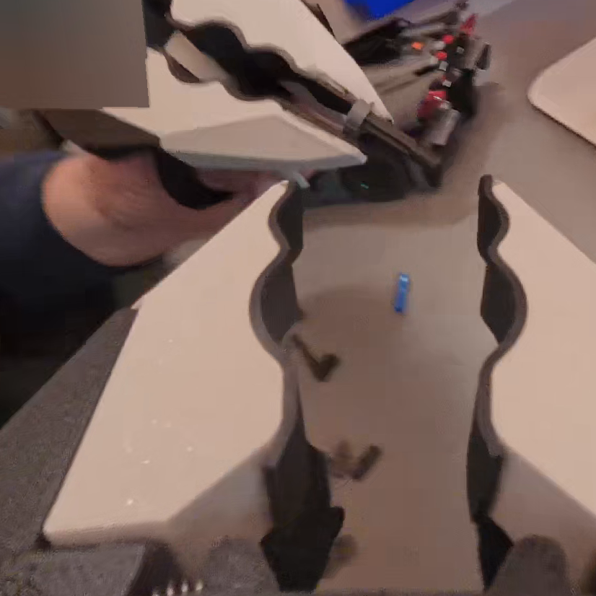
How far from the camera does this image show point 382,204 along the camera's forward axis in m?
0.370

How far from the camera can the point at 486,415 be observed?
74mm

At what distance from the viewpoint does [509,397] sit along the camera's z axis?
0.075 m

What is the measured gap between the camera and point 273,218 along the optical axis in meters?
0.115

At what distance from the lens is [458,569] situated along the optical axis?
0.709ft

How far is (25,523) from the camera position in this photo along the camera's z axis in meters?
0.070
